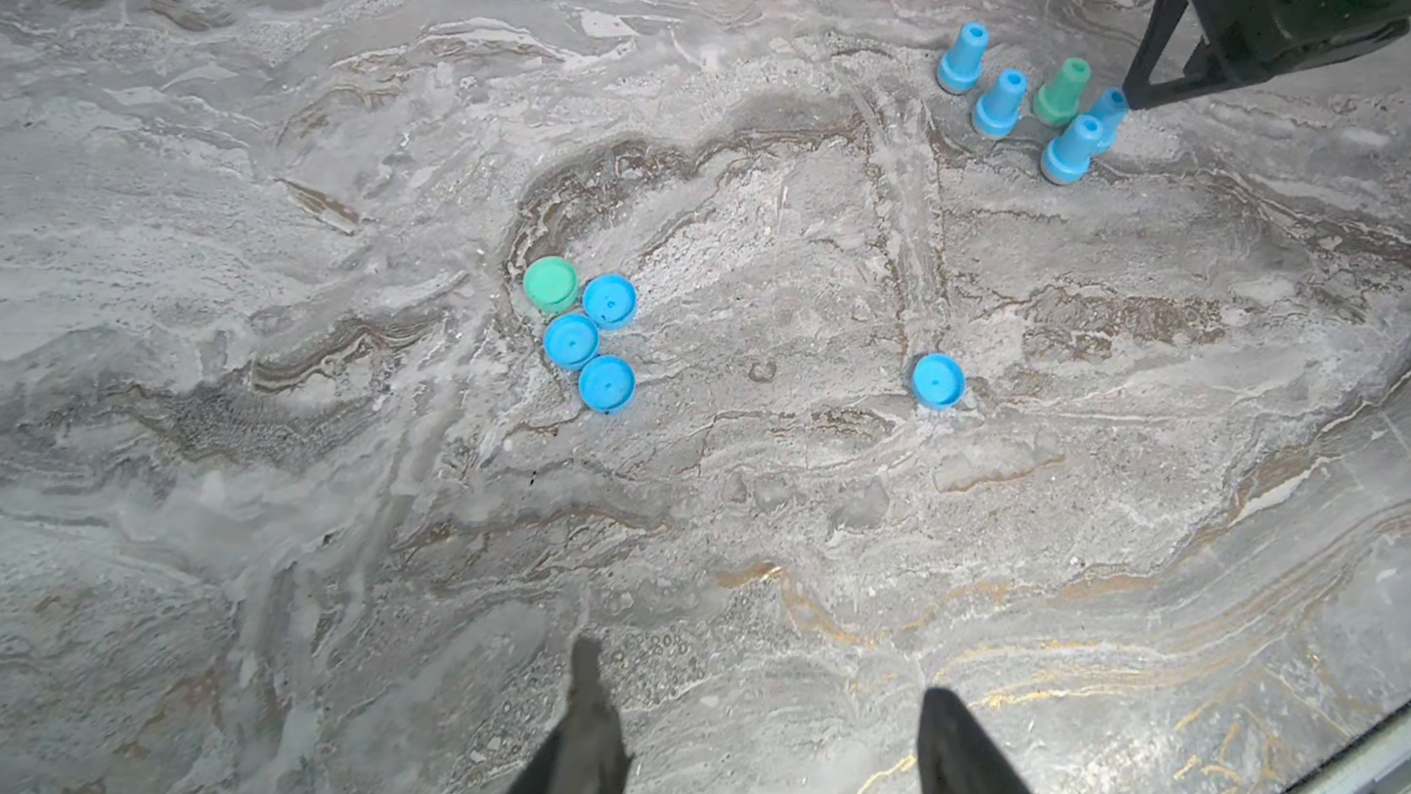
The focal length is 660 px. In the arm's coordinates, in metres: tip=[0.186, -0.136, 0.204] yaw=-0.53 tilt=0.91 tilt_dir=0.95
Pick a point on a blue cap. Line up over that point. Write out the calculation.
Blue cap: pixel (604, 383)
Going straight down, the gripper lands at: (719, 700)
Error right in the picture ≈ -0.057 m
Error up in the picture ≈ 0.128 m
Picture right, in the arm's axes = (cos(yaw), sin(yaw)) = (cos(-0.53), sin(-0.53)) = (0.863, -0.506)
Picture up, in the arm's axes = (-sin(yaw), cos(yaw)) = (0.506, 0.863)
Move = error right × picture right + error up × picture up = -0.057 × (0.863, -0.506) + 0.128 × (0.506, 0.863) = (0.016, 0.139) m
Goal = tip + move = (0.186, -0.136) + (0.016, 0.139) = (0.202, 0.003) m
Distance to move = √(0.016² + 0.139²) = 0.140 m
Lined up already (within 0.02 m)? 0.140 ≥ 0.02, so no
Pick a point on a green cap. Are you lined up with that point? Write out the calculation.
Green cap: pixel (1054, 103)
Going straight down, the gripper lands at: (719, 700)
Error right in the picture ≈ 0.191 m
Error up in the picture ≈ 0.299 m
Picture right, in the arm's axes = (cos(yaw), sin(yaw)) = (cos(-0.53), sin(-0.53)) = (0.863, -0.506)
Picture up, in the arm's axes = (-sin(yaw), cos(yaw)) = (0.506, 0.863)
Move = error right × picture right + error up × picture up = 0.191 × (0.863, -0.506) + 0.299 × (0.506, 0.863) = (0.316, 0.161) m
Goal = tip + move = (0.186, -0.136) + (0.316, 0.161) = (0.502, 0.025) m
Distance to move = √(0.316² + 0.161²) = 0.355 m
Lined up (within 0.02 m)? 0.355 ≥ 0.02, so no
